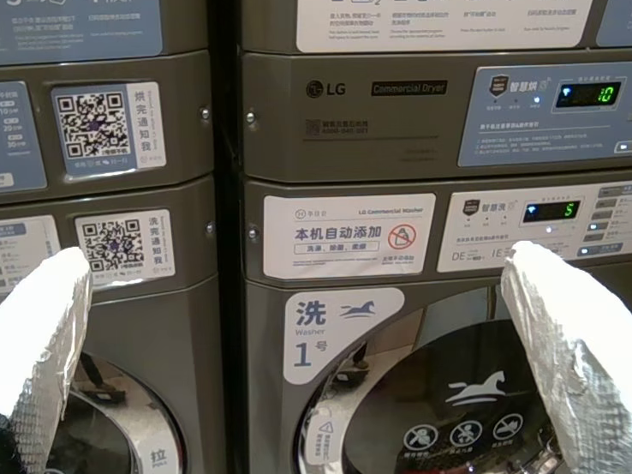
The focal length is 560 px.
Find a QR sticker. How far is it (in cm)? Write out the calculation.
Location: (92, 111)
Endpoints: (60, 128), (129, 122)
Size in the image = √((129 - 60)² + (128 - 122)²) = 69 px
Real size ≈ 6.5 cm
Distance from the camera = focal length × real size / size in the image = 560 × 6.5 / 69 = 52.8 cm
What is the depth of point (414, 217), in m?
0.628
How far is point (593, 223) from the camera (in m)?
0.669
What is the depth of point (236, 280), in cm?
73.7
